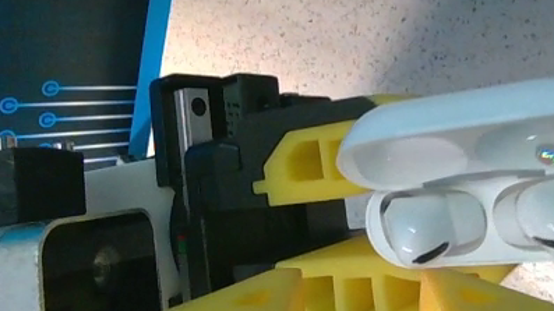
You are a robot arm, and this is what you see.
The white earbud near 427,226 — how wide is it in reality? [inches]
0.6in
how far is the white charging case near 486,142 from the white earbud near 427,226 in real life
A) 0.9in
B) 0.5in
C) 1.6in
A) 0.9in
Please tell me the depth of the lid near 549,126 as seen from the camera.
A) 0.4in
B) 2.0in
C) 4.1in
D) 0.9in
C) 4.1in
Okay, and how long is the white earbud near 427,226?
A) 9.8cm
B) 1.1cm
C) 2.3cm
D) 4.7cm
C) 2.3cm
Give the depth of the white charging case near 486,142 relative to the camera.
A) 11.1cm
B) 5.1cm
A) 11.1cm
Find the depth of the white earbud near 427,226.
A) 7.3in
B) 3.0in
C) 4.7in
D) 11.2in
C) 4.7in
